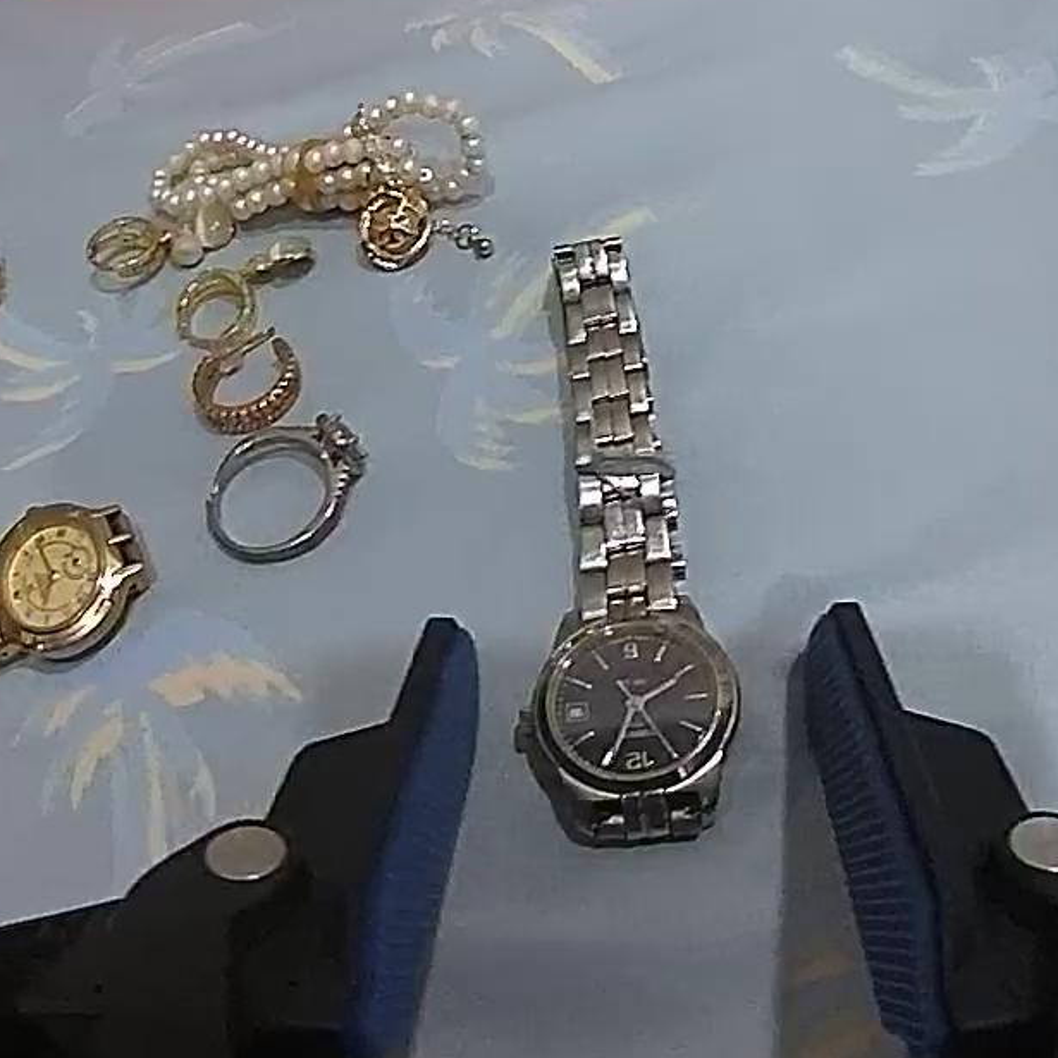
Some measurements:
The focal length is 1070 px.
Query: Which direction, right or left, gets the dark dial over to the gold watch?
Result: left
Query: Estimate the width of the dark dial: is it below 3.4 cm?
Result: yes
